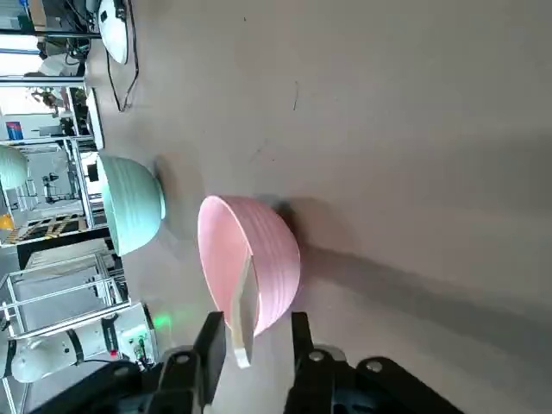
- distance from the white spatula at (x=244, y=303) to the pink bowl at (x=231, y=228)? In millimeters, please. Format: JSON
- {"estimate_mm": 165}
